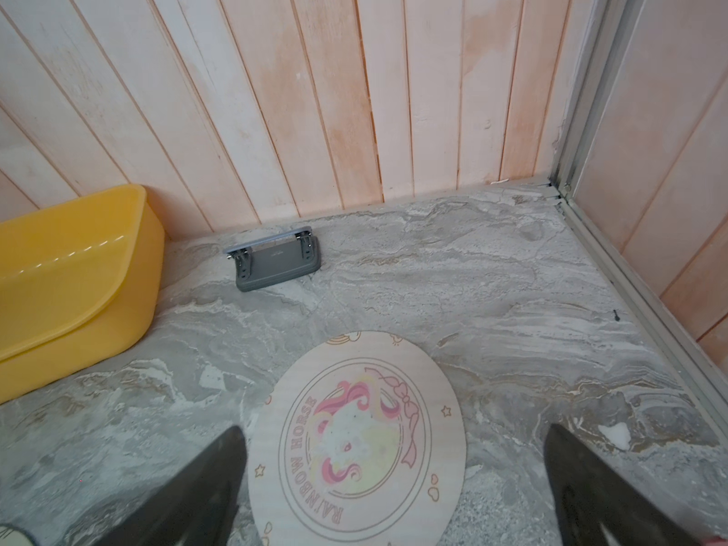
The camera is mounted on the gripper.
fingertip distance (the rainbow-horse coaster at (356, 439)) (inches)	7
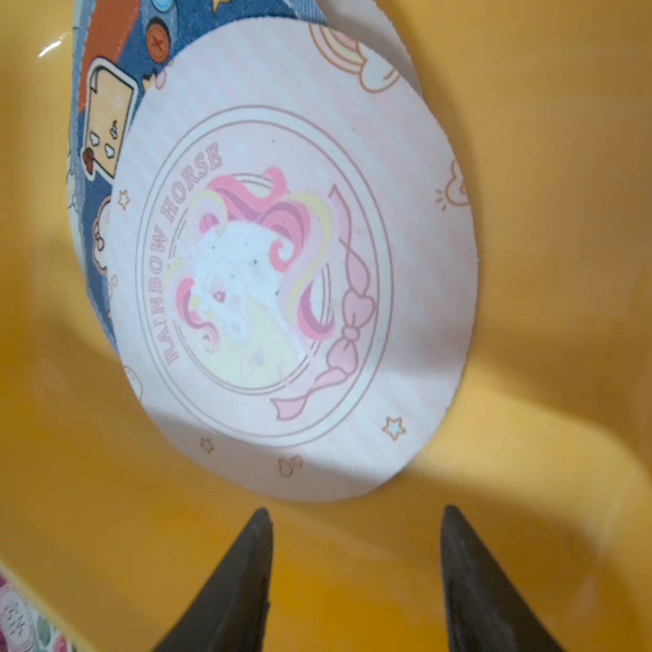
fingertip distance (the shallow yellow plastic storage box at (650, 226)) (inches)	4
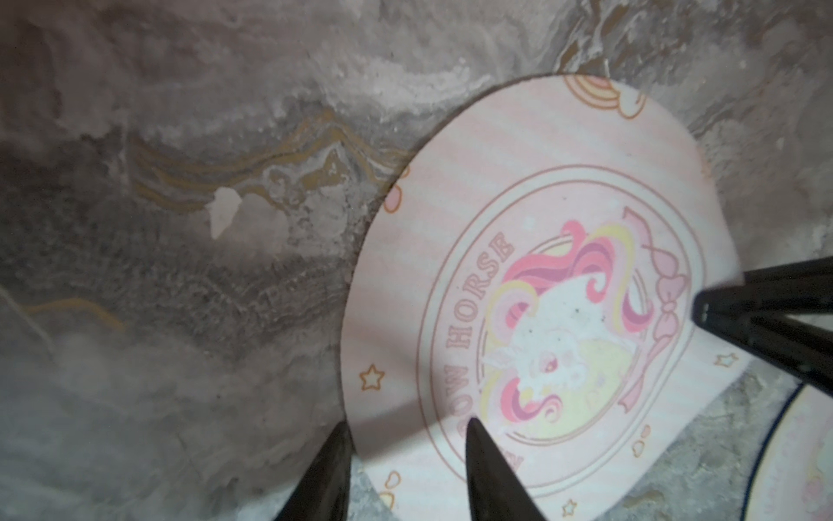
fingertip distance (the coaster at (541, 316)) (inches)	2
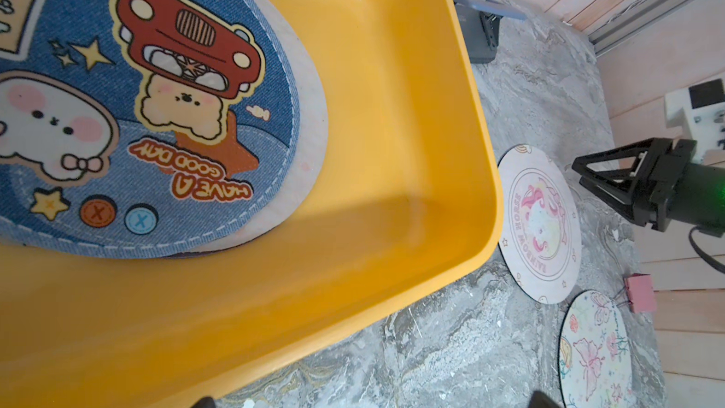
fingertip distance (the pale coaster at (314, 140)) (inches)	7
